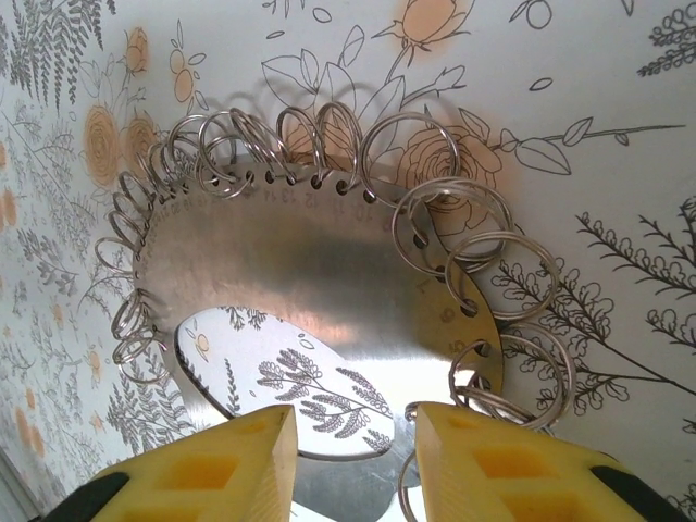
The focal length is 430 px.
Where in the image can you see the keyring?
(396, 237)

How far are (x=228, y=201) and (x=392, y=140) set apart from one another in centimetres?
6.6

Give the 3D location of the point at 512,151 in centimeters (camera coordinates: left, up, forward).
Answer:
(-3.5, 2.3, 9.1)

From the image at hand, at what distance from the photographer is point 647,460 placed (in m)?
0.083

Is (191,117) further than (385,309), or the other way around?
(191,117)

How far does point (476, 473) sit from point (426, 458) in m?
0.025

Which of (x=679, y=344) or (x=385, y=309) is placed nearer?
(x=679, y=344)

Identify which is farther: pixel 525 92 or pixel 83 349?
pixel 83 349

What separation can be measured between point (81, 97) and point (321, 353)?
0.632ft

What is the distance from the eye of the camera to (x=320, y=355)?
135 millimetres

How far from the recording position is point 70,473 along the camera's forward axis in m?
0.320

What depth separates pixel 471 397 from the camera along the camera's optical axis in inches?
3.95

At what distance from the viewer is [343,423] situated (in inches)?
5.25

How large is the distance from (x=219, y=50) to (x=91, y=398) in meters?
0.235

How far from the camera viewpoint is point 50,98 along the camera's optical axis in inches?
9.56

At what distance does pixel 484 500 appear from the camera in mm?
56

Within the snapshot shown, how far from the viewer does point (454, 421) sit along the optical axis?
7.9 centimetres

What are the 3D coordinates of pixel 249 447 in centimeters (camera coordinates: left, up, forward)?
(1.7, -3.1, 7.1)
